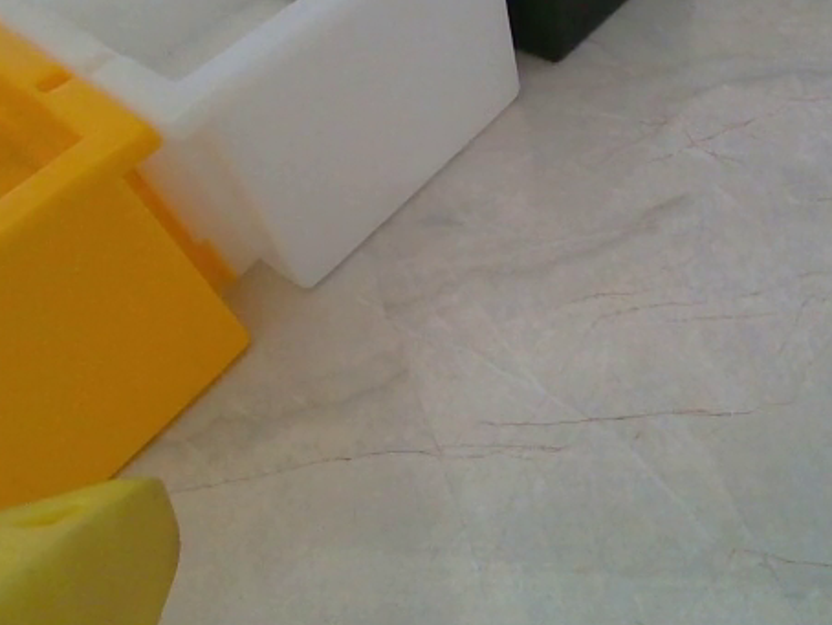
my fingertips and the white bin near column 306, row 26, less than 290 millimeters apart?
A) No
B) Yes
B) Yes

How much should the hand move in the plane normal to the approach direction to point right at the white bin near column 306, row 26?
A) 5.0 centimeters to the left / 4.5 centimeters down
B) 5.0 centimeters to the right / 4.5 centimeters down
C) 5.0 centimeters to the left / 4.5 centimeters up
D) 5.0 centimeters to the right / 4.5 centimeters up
C) 5.0 centimeters to the left / 4.5 centimeters up

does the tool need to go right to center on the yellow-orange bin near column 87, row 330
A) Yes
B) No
B) No

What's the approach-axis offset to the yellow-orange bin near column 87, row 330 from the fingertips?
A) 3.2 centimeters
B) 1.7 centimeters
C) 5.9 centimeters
C) 5.9 centimeters

